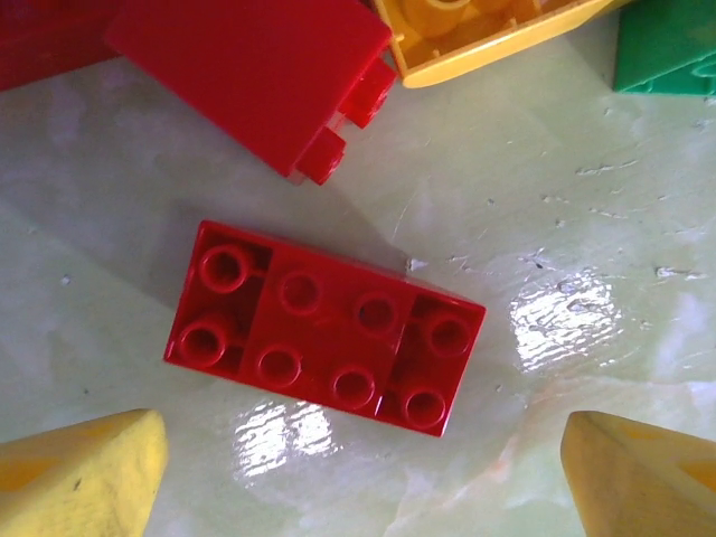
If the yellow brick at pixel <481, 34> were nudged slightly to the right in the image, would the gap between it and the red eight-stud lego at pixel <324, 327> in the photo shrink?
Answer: No.
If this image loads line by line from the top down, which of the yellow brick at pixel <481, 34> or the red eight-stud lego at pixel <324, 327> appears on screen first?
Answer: The yellow brick.
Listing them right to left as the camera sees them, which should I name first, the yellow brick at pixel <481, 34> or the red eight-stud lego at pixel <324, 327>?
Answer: The yellow brick.
